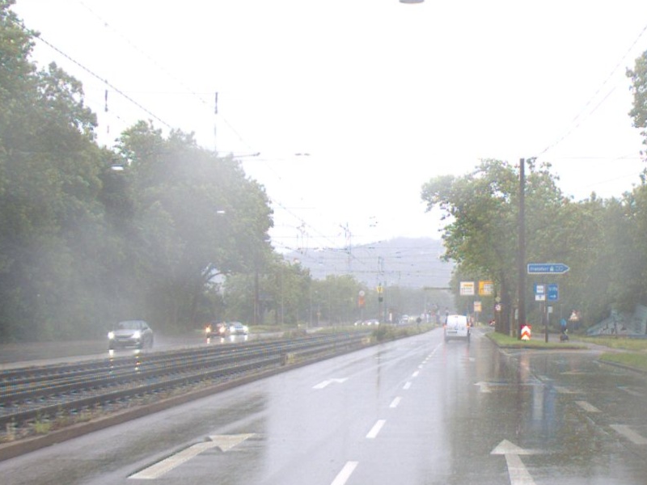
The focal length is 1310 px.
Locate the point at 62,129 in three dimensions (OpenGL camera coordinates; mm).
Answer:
(-14310, 5911, -75168)

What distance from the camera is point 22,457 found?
1422 centimetres

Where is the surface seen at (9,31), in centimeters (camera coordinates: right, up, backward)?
(-1640, 1050, -7206)

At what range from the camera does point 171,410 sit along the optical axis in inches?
850

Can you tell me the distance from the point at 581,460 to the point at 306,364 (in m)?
39.0

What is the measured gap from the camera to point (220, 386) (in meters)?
27.4

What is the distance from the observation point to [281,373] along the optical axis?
114 ft

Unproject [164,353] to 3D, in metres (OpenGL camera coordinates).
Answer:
(-6.14, -4.16, -51.86)

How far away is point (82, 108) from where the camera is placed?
74467mm

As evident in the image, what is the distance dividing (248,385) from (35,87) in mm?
52370

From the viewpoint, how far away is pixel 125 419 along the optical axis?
18.7m

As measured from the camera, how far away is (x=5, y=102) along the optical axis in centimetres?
6583

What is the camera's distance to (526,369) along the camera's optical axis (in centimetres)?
7655

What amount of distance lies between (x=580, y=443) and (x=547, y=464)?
228 centimetres

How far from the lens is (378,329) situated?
79.2 m
